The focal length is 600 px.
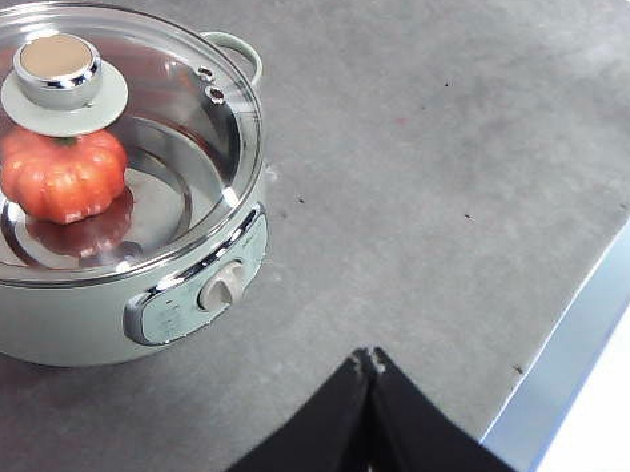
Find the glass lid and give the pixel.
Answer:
[159,101]

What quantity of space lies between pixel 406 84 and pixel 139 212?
1.117 ft

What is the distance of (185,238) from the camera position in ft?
1.237

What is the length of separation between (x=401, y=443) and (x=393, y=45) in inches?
27.06

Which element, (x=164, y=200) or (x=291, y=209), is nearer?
(x=164, y=200)

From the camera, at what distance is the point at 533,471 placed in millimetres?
453

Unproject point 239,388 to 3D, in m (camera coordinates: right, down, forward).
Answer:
(-0.058, 0.117, 0.468)

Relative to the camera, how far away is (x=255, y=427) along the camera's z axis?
45.3 cm

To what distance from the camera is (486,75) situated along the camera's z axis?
2.333 feet

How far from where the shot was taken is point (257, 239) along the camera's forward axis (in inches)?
17.61

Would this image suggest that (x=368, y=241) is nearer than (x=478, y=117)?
Yes

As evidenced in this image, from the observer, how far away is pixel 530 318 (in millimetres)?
531

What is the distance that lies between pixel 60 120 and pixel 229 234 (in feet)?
0.386

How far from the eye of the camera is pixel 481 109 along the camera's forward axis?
677mm

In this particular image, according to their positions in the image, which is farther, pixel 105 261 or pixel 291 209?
pixel 291 209

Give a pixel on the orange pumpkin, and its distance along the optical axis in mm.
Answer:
(63, 176), 431 mm

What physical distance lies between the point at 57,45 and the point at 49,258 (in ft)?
0.525

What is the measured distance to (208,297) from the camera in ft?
1.369

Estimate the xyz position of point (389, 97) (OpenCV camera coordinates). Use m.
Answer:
(0.083, -0.154, 0.669)
